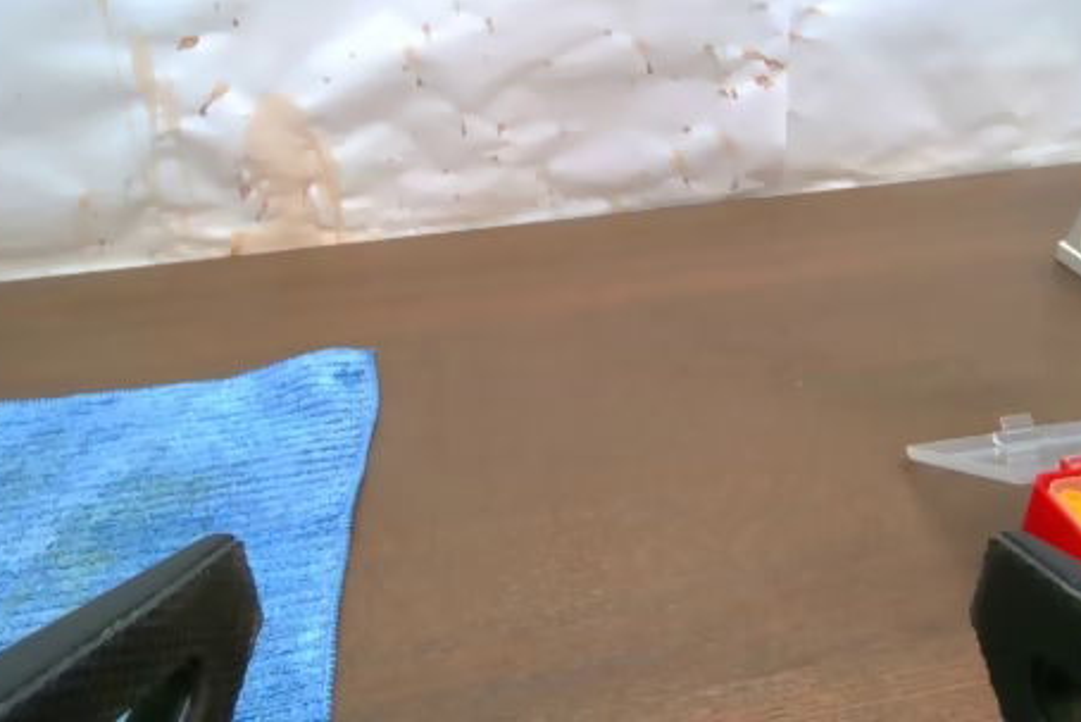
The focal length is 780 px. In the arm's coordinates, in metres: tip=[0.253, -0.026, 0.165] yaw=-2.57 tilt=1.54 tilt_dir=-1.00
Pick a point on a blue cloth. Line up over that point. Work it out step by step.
Blue cloth: at (27, 496)
Where the gripper would land: below the image
Offset right in the image ≈ -0.290 m
Offset up in the image ≈ 0.187 m
Image right, in the arm's axes = (cos(yaw), sin(yaw)) = (cos(-2.57), sin(-2.57)) = (-0.841, -0.541)
Image up, in the arm's axes = (-sin(yaw), cos(yaw)) = (0.541, -0.841)
Move = offset right · image right + offset up · image up = -0.290 · (-0.841, -0.541) + 0.187 · (0.541, -0.841) = (0.345, 0.000) m
New position = tip + move = (0.253, -0.026) + (0.345, 0.000) = (0.598, -0.026) m
Length of the move = √(0.345² + 0.000²) = 0.345 m
Lined up already (within 0.02 m)? 0.345 ≥ 0.02, so no
